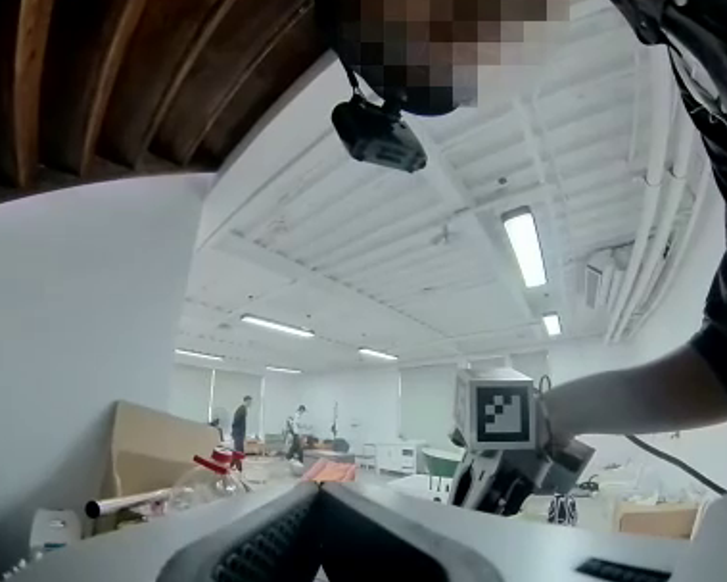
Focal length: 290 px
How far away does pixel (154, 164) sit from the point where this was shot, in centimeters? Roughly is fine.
121
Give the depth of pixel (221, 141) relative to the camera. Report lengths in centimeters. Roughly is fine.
141
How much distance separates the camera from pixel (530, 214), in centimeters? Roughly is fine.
163
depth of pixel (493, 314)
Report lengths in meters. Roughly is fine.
3.94
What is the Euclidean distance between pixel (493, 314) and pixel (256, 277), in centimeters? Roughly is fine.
314
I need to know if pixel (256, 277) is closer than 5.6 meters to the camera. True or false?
true
